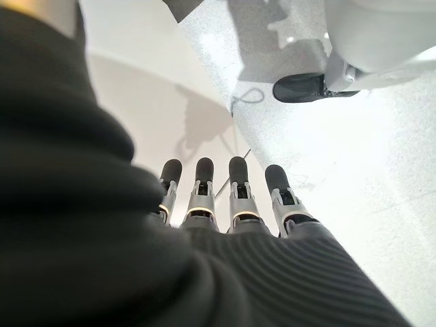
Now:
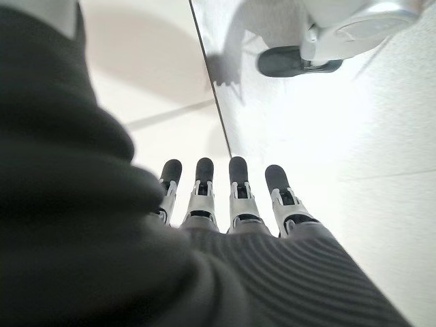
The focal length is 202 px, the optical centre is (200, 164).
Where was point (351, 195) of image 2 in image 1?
[428, 209]
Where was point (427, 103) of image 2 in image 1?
out of view
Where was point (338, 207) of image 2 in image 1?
[419, 227]
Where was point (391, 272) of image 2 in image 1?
out of view
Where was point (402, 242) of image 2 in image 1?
out of view
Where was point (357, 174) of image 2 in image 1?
[427, 184]
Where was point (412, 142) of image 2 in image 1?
out of view
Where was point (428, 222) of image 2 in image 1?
out of view
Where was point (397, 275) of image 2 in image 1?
out of view
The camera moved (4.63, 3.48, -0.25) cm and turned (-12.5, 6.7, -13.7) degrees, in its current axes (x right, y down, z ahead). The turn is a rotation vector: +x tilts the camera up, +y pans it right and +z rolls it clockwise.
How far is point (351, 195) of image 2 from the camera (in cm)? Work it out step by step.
In image 1: (428, 209)
Lens distortion: too large to triangulate
Estimated depth ≈ 56.6 cm
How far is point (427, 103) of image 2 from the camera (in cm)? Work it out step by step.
In image 1: out of view, so can't triangulate
Estimated depth ≈ 43.4 cm
